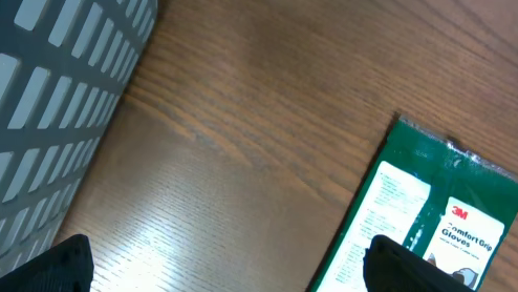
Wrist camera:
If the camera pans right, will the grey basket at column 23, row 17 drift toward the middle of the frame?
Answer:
no
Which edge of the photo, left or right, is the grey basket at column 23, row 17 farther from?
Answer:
right
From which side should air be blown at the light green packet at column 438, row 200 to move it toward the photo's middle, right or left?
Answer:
right
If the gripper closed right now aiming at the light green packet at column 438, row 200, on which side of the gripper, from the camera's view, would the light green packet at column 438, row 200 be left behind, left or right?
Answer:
right
